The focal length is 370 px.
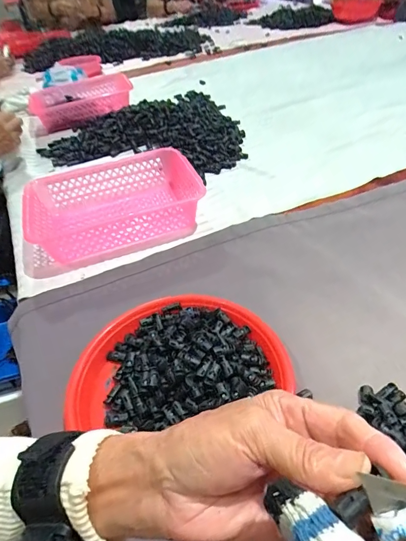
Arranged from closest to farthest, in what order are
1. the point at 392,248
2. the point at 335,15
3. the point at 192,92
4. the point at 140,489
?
the point at 140,489
the point at 392,248
the point at 192,92
the point at 335,15

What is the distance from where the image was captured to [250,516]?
18.2 cm

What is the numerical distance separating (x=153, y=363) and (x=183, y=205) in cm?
29.6

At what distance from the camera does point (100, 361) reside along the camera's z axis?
48.0cm

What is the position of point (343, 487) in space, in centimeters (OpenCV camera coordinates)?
(5.7, 8.9, 15.2)

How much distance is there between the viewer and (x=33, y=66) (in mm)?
1795

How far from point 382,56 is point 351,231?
3.885 ft

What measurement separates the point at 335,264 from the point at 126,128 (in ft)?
2.264

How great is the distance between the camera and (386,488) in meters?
0.143

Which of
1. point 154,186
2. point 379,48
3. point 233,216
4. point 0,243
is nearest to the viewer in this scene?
point 233,216

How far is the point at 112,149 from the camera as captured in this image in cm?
94.4

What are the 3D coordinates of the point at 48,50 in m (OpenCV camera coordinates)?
(-0.710, -1.009, 1.703)

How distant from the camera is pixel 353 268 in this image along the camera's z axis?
575 mm

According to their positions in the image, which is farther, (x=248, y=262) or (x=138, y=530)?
(x=248, y=262)

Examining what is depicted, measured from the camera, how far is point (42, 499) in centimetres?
20.8

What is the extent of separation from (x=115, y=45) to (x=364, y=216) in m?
1.473

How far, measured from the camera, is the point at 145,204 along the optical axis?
0.805m

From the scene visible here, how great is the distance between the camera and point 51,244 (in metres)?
0.598

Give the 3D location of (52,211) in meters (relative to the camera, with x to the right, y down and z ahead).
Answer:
(-0.314, -0.123, 0.776)

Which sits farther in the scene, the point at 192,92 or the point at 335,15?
the point at 335,15

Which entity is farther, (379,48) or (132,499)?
(379,48)

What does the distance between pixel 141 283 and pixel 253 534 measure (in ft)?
1.495

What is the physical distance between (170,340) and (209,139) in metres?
0.618
